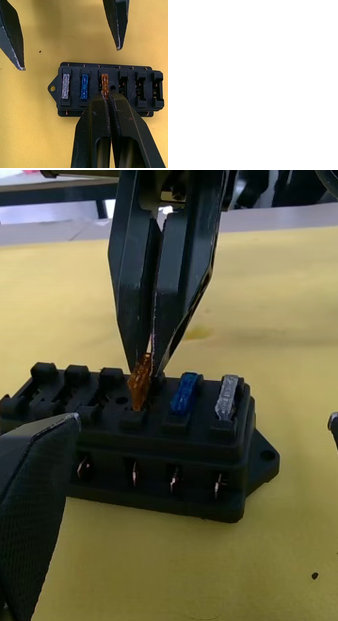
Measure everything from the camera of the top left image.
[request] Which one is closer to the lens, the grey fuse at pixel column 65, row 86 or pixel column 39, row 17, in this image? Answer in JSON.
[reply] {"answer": "grey fuse at pixel column 65, row 86"}
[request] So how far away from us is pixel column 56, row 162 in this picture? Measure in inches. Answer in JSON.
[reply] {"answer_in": 4.9}
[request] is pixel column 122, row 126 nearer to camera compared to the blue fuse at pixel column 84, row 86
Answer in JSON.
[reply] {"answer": true}
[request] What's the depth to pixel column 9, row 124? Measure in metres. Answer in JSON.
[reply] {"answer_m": 0.130}
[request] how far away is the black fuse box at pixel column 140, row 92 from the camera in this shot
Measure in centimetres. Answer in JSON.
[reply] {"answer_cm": 11.8}
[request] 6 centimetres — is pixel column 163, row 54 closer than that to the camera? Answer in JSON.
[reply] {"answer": false}
